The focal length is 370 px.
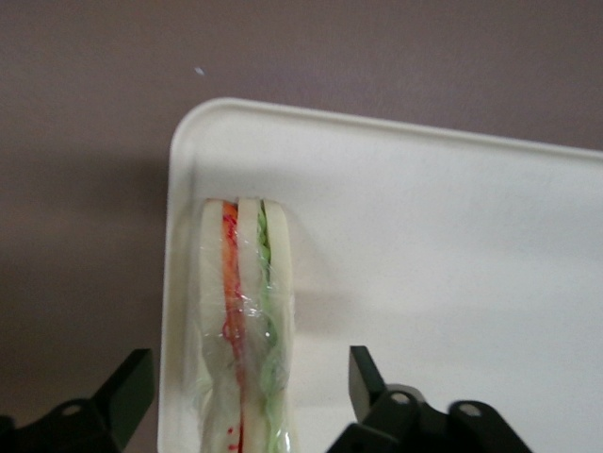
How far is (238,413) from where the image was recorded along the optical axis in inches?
7.23

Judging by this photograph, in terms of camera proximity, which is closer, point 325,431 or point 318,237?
point 318,237

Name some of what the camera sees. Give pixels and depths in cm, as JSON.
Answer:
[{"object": "wrapped sandwich", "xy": [246, 322], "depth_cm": 19.0}, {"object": "cream tray", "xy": [452, 244], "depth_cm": 24.2}]

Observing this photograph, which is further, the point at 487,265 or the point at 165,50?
the point at 487,265

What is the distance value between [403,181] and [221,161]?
0.114 m

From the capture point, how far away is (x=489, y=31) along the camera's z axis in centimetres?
21.4

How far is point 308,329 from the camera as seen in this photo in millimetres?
251

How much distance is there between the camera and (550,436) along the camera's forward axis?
27.5 cm

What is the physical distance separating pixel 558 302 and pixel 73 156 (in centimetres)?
33.4

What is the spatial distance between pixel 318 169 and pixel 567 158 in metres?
0.159

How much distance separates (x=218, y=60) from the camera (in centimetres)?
21.3

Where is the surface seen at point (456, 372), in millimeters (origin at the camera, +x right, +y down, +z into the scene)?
(109, 101, 261)

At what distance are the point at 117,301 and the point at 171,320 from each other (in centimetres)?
4.0

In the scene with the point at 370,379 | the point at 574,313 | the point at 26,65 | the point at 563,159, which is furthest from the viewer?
the point at 574,313

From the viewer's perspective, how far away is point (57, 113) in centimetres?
21.7

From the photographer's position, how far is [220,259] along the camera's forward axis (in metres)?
0.201

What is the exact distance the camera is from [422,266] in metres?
0.244

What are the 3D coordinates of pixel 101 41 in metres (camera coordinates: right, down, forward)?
(-0.117, -0.109, 0.209)
